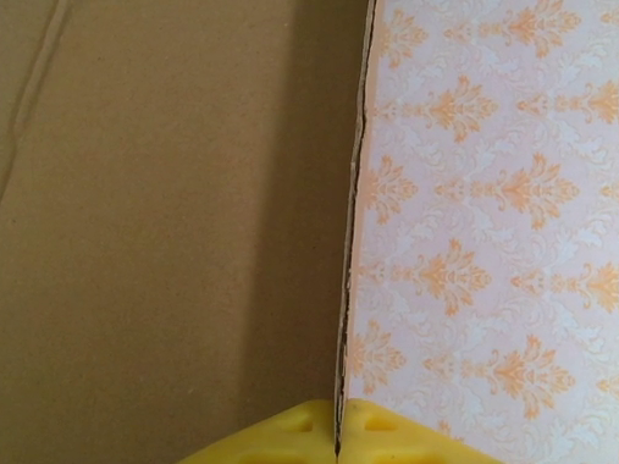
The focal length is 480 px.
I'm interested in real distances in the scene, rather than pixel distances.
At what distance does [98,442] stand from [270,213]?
3.74 inches

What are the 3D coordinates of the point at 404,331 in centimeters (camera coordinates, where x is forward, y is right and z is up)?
(38.2, 7.7, -8.1)

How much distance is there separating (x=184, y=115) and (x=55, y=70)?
7.5 centimetres

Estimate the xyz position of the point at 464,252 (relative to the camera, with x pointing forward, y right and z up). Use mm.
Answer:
(376, 125, -16)

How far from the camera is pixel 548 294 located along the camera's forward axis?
0.347 m

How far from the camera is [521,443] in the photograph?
0.334 metres

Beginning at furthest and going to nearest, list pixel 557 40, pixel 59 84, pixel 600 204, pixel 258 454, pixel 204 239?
1. pixel 557 40
2. pixel 600 204
3. pixel 59 84
4. pixel 204 239
5. pixel 258 454

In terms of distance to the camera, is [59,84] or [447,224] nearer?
[59,84]

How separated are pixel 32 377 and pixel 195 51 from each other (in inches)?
5.28

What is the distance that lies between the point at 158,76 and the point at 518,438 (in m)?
0.333

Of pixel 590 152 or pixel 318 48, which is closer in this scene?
pixel 318 48

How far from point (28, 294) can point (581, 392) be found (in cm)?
34.4

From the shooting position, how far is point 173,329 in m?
0.158

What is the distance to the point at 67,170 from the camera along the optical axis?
0.629 feet

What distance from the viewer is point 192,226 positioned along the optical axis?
16.6 centimetres

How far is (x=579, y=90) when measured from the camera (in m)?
0.367

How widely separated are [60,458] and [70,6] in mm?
189

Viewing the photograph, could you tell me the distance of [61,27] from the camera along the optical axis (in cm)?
22.0

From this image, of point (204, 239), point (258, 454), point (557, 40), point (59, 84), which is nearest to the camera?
point (258, 454)

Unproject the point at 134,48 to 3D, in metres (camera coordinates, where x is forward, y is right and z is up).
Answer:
(0.199, -0.071, 0.074)

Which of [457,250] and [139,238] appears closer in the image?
[139,238]

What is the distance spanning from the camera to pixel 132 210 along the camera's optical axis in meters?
0.176

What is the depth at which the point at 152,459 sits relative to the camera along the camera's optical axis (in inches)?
5.90
